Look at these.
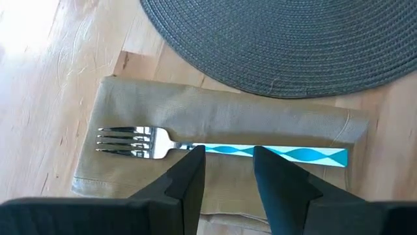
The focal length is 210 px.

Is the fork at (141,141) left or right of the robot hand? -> left
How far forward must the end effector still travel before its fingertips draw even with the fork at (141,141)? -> approximately 8.1 cm
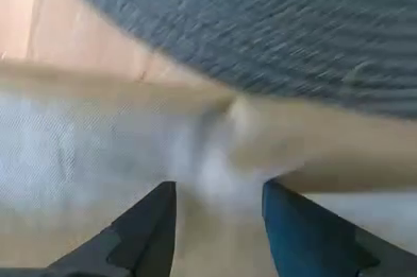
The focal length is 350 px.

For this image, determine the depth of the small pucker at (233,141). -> approximately 11.9 cm
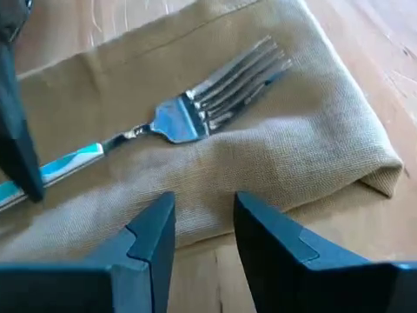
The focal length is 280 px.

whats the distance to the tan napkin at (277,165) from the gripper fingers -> approximately 3.2 cm
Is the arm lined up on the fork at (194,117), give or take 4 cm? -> yep
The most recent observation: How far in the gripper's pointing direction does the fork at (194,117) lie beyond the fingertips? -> approximately 3.9 cm
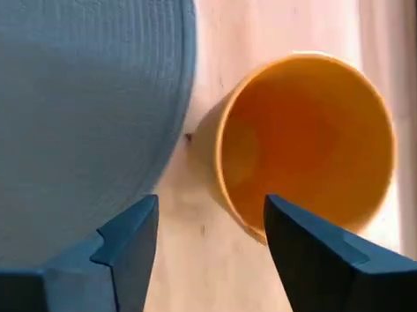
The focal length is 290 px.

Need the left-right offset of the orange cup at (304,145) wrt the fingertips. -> right 6.0 cm
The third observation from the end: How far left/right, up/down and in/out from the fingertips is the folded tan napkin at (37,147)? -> left 6.9 cm, up 0.7 cm, forward 2.8 cm
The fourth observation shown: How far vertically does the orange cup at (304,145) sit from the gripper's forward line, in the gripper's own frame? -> up 0.3 cm
